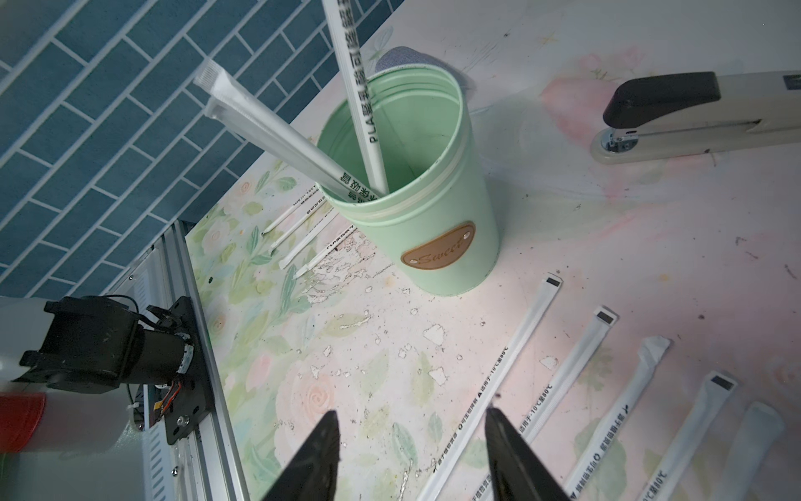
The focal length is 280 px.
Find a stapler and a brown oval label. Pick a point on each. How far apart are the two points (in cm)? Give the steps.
Stapler: pixel (682, 113), depth ≈ 21.7 cm
Brown oval label: pixel (438, 253), depth ≈ 21.0 cm
Gap across the image ≈ 21.5 cm
Depth gap = 21.7 − 21.0 = 0.7 cm
Distance = √(gap across the image² + depth gap²) = √(21.5² + 0.7²) = 21.5 cm
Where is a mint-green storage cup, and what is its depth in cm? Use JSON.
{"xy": [429, 225], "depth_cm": 18.3}
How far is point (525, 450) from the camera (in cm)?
7.4
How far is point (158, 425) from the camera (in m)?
0.38
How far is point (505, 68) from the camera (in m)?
0.37
